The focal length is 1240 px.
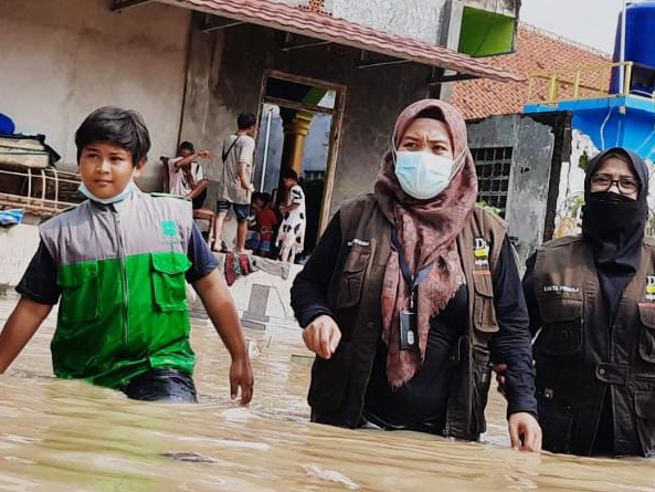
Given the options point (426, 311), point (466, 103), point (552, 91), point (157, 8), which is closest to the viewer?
point (426, 311)

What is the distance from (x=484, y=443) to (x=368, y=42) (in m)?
10.7

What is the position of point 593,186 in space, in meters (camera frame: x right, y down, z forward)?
(0.97, -0.22, 4.62)

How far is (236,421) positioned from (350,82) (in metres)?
13.1

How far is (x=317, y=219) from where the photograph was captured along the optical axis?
58.8 feet

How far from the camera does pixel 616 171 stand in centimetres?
460

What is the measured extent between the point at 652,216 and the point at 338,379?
5.95 meters

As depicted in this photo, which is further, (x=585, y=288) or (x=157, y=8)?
(x=157, y=8)

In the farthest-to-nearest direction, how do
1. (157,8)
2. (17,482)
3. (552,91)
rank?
(552,91)
(157,8)
(17,482)

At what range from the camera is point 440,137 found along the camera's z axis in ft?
14.0

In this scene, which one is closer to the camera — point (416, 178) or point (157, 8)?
point (416, 178)

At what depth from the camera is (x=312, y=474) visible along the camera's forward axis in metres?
3.02

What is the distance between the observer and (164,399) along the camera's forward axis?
167 inches

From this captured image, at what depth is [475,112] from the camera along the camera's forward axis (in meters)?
23.6

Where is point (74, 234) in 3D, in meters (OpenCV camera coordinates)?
(-0.88, -0.04, 4.29)

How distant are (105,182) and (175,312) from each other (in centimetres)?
51

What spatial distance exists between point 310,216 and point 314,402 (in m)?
14.7

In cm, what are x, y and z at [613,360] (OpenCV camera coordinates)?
(100, 40, 442)

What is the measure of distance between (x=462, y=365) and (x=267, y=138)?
18.7 metres

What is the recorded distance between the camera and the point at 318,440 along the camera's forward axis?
374 centimetres

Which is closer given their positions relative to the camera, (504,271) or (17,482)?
(17,482)

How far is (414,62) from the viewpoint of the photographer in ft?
55.1

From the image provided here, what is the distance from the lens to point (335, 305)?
4218 millimetres
